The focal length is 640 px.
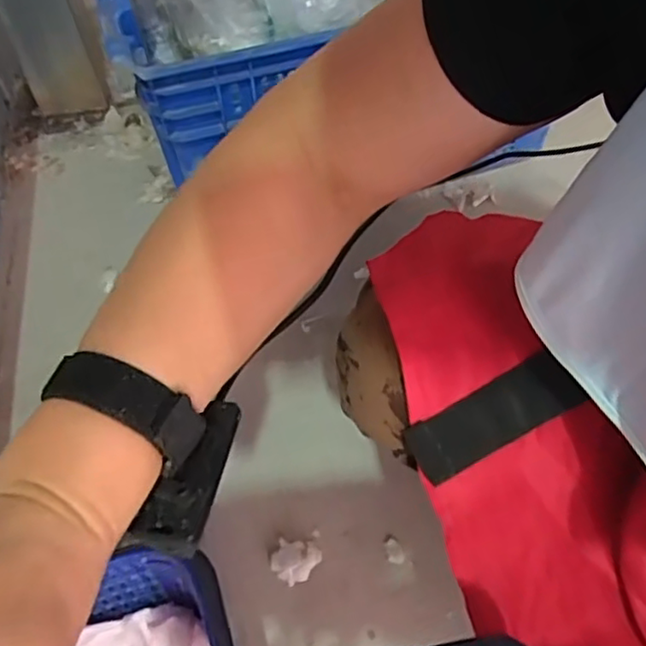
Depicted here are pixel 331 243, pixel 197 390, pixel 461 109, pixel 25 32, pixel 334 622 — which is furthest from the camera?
pixel 25 32

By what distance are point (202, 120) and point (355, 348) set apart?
40.9 centimetres

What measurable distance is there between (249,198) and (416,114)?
0.285 feet

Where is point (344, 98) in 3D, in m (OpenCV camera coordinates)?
(0.010, -0.098, 0.267)

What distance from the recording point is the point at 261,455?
2.414 feet

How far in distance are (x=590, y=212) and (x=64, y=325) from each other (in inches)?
28.23

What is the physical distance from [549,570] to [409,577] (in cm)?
31.4

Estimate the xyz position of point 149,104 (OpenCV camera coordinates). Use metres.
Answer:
(-0.177, -0.225, 0.644)

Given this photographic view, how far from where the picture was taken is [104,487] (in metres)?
0.260

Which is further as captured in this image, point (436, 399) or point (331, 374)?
point (331, 374)

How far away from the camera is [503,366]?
33.4 cm

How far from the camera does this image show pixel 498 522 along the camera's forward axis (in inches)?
13.70

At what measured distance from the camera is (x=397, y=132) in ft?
0.887

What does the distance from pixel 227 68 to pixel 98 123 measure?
1.253ft

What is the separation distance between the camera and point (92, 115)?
0.925 metres

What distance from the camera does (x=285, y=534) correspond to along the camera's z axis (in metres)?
0.680

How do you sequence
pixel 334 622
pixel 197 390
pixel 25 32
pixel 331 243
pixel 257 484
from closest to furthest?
pixel 197 390 → pixel 331 243 → pixel 334 622 → pixel 257 484 → pixel 25 32

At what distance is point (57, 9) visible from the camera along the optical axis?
2.833 feet

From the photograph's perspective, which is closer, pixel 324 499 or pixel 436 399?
pixel 436 399

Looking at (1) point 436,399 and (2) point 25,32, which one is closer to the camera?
(1) point 436,399

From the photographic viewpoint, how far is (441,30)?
27.7cm

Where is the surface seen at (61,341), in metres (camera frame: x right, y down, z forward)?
(-0.313, 0.018, 0.803)

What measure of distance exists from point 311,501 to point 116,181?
511 mm
